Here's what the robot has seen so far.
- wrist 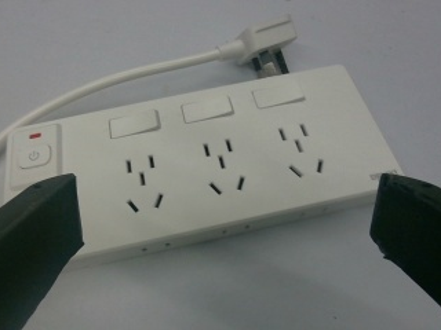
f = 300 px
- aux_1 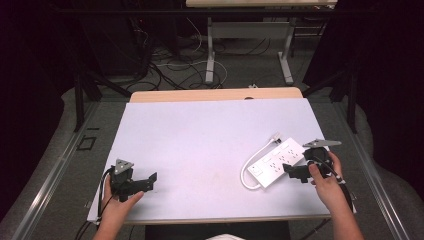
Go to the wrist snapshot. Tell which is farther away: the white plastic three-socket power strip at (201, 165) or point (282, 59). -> Point (282, 59).
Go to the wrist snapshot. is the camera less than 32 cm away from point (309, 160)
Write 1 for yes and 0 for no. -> 1
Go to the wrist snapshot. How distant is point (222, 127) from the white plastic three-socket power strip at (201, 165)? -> 2.7 cm.
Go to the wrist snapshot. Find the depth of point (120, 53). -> 23.1 cm.
